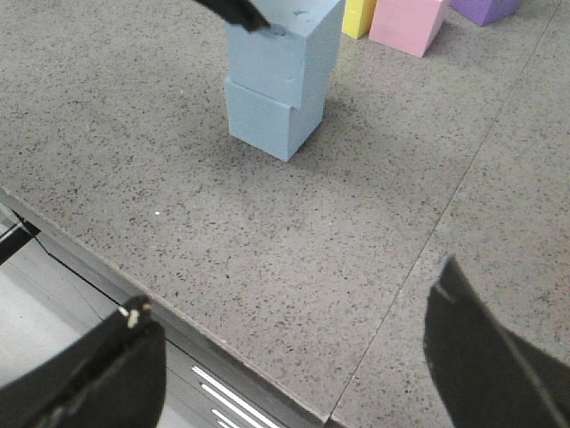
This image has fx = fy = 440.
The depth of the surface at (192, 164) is 14.1 in.
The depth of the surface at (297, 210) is 13.2 in.
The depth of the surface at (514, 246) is 12.8 in.
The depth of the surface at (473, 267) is 12.3 in.
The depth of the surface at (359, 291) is 11.7 in.
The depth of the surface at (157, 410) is 4.6 in.
